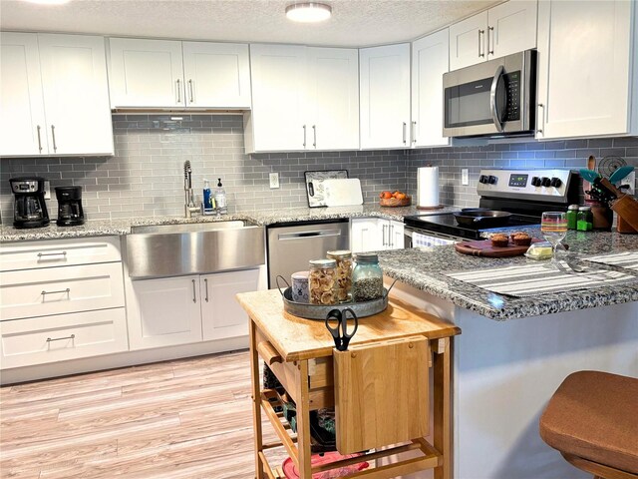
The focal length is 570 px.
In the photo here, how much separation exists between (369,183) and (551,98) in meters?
2.06

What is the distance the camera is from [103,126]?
146 inches

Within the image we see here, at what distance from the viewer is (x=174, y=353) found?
3775 millimetres

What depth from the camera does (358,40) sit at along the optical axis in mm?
4035

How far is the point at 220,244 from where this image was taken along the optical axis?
363 centimetres

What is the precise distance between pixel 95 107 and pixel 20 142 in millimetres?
500

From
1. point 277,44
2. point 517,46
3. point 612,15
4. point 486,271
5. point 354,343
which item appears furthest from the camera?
point 277,44

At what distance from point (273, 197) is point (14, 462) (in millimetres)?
2577

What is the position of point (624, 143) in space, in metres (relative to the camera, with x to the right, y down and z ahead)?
(1.55, -0.49, 2.89)

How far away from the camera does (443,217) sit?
12.0ft

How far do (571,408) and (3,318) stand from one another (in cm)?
315

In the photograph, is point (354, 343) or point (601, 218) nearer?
point (354, 343)

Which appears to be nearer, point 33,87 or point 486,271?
point 486,271

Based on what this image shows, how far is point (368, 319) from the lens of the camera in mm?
1653

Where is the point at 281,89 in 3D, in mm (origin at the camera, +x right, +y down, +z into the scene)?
(-267, -1073, 4070)

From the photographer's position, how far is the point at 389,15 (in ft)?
11.2

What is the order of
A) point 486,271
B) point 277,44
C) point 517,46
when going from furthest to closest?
point 277,44, point 517,46, point 486,271

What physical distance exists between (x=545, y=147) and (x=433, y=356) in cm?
218

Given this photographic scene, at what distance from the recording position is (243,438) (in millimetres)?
2705

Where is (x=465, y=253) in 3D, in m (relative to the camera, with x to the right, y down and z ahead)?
(0.56, 0.06, 2.17)

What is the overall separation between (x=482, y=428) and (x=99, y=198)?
326cm

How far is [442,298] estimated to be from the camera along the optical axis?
165 centimetres
